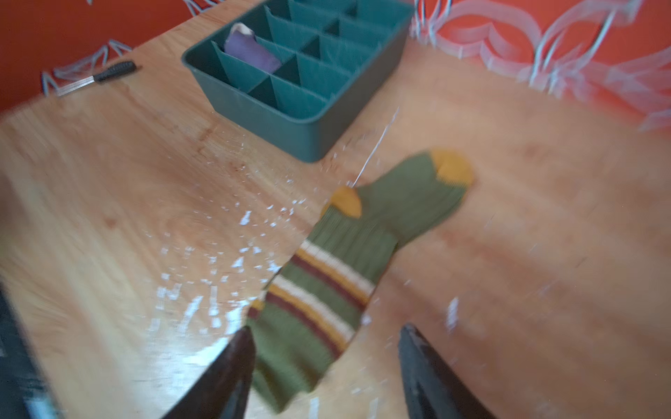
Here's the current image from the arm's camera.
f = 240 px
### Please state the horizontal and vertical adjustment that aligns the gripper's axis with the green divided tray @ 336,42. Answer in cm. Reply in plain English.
The sideways and vertical offset from the gripper's axis to the green divided tray @ 336,42 is 1.9 cm right and 13.2 cm up.

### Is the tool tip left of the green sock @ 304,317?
No

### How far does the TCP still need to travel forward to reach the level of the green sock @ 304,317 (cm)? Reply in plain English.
The forward distance from the fingertips along the gripper's pointing direction to the green sock @ 304,317 is 10.2 cm.

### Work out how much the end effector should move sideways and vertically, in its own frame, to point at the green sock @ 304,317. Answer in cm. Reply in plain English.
In the end effector's frame, pointing the fingers straight at the green sock @ 304,317 calls for a shift of 2.2 cm left and 11.7 cm down.

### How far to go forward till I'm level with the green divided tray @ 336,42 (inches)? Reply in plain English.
The fingertips would draw even with the green divided tray @ 336,42 after a forward move of 14.7 in.

